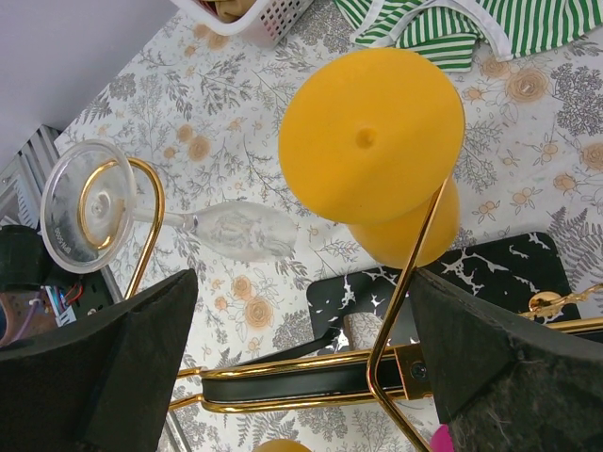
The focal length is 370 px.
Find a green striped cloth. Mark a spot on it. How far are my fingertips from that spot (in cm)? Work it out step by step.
Where the fingertips would meet: at (303, 276), depth ≈ 14.9 cm
Green striped cloth: at (443, 30), depth ≈ 41.3 cm
Ahead = object depth - fingertip depth = 41.3 - 14.9 = 26.4 cm
Right of the fingertips ≈ 15.7 cm
Down from the fingertips ≈ -24.5 cm
Straight-line distance = sqrt(ahead^2 + right^2 + down^2) = sqrt(26.4^2 + 15.7^2 + (-24.5)^2) = 39.3 cm
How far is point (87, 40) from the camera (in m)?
0.624
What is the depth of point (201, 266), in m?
0.519
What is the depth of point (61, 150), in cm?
66.9
